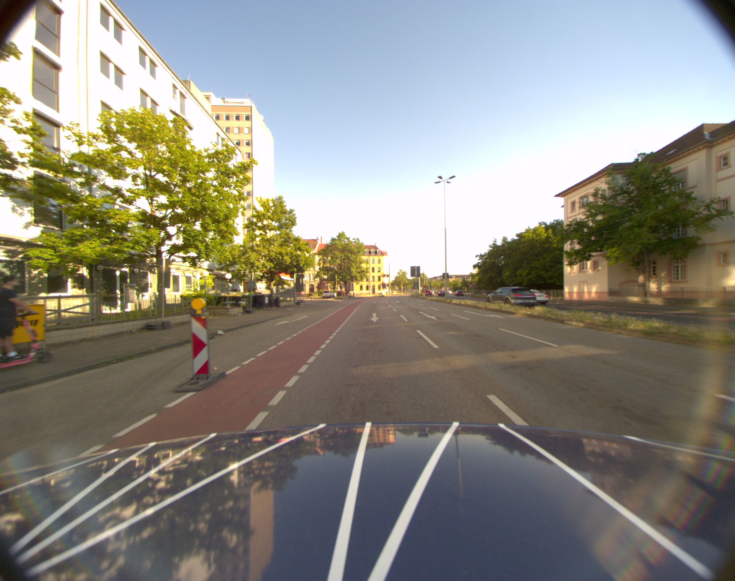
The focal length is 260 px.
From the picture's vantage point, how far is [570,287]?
3024 centimetres

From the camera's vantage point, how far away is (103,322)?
10307mm

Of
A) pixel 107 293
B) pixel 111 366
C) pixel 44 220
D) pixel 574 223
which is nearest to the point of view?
pixel 111 366

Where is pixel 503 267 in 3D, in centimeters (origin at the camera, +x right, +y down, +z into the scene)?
(2477, -468, 4765)

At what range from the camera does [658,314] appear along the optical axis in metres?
15.9

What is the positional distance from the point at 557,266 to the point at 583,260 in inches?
471

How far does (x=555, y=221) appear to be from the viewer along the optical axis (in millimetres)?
52187

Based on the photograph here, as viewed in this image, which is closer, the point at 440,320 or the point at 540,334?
the point at 540,334

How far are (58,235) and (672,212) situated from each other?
38.4 meters

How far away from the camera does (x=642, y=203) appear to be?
880 inches

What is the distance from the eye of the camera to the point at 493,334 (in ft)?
29.9

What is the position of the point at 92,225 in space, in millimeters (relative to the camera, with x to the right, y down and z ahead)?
(-13451, -3308, 12581)

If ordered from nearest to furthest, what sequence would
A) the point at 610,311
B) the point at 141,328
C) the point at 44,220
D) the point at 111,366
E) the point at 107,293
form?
the point at 111,366, the point at 141,328, the point at 44,220, the point at 107,293, the point at 610,311

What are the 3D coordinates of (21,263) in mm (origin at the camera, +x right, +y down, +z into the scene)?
(-14890, -1282, 11054)

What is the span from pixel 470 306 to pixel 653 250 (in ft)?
52.2

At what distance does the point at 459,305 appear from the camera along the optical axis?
23.2 meters

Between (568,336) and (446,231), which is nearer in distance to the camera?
(568,336)

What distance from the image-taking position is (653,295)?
24.6 metres

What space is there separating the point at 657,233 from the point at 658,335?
23.6 m

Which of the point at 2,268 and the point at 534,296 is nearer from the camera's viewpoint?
the point at 2,268

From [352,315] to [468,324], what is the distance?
8017mm

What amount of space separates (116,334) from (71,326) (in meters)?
1.70

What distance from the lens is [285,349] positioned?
763 centimetres
